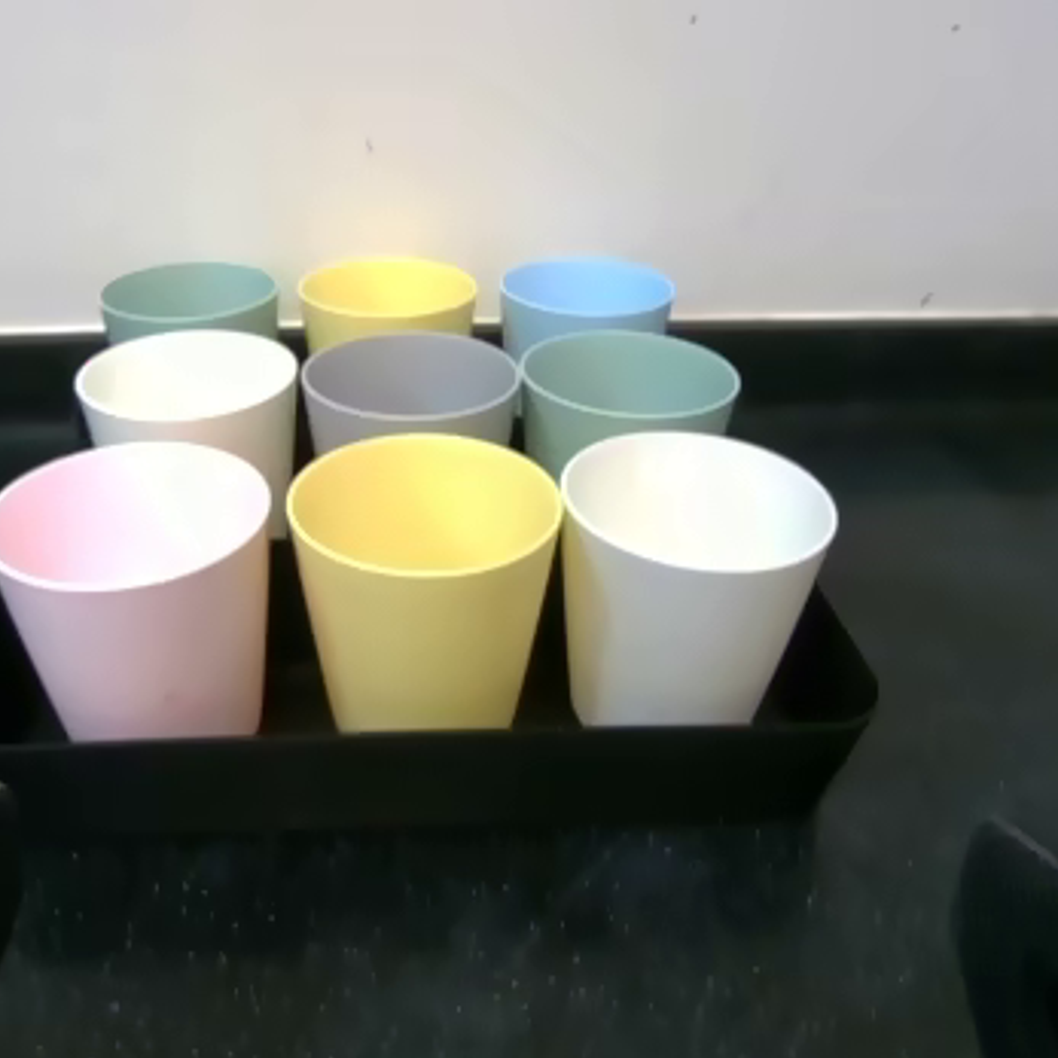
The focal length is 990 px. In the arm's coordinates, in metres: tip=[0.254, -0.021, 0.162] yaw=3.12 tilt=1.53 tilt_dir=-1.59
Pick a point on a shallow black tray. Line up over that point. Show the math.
Shallow black tray: pixel (400, 782)
Where the gripper would land: below the picture
Gap right in the picture ~ -0.019 m
Gap up in the picture ~ 0.147 m
Picture right, in the arm's axes = (cos(yaw), sin(yaw)) = (cos(3.12), sin(3.12)) = (-1.000, 0.022)
Picture up, in the arm's axes = (-sin(yaw), cos(yaw)) = (-0.022, -1.000)
Move = gap right * picture right + gap up * picture up = -0.019 * (-1.000, 0.022) + 0.147 * (-0.022, -1.000) = (0.016, -0.147) m
Target = tip + move = (0.254, -0.021) + (0.016, -0.147) = (0.270, -0.168) m
Distance to move = sqrt(0.016**2 + (-0.147)**2) = 0.148 m
Lined up before the move (within 0.02 m)? 0.148 >= 0.02, so no
